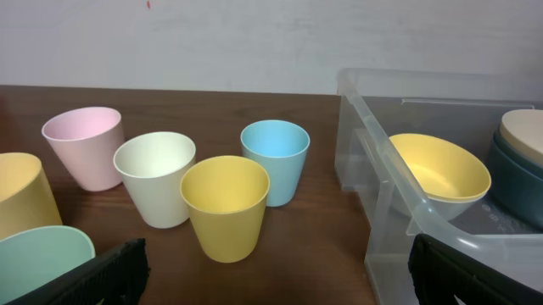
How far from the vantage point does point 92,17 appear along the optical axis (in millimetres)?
510

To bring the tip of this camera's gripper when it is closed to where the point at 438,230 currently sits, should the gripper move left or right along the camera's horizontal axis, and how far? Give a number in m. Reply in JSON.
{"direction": "right", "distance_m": 0.087}

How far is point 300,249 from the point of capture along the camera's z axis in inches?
11.25

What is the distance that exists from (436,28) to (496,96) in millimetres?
249

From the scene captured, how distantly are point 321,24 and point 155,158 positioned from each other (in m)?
0.404

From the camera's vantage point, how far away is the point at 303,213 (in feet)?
1.077

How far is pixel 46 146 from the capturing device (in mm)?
409

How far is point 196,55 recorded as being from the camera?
555mm

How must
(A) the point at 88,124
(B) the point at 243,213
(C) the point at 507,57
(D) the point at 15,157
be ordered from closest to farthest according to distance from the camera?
(B) the point at 243,213 → (D) the point at 15,157 → (A) the point at 88,124 → (C) the point at 507,57

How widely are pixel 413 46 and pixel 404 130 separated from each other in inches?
10.74

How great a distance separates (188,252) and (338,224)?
0.546 feet

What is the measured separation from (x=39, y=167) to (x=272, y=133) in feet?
0.759

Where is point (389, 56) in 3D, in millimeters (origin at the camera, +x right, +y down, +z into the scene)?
(239, -201, 567)

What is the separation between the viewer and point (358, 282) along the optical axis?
25.9cm

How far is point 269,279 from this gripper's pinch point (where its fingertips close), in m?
0.184

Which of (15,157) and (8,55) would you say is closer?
(15,157)

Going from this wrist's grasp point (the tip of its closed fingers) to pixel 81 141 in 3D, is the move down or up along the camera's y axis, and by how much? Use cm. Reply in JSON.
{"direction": "up", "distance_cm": 4.6}

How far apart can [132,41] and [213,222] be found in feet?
1.562

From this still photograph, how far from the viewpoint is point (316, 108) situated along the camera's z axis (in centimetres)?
55.7

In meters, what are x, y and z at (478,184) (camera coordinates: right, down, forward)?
(0.222, 0.034, 0.295)

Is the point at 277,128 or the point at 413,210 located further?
the point at 277,128

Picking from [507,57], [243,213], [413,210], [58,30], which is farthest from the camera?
[507,57]

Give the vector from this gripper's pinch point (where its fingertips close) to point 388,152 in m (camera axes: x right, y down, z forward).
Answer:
(0.085, -0.035, 0.106)

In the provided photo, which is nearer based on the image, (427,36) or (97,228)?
(97,228)

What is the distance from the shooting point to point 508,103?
36.7cm

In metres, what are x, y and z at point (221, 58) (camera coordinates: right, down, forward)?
(-0.107, -0.194, 0.559)

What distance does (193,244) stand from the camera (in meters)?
0.285
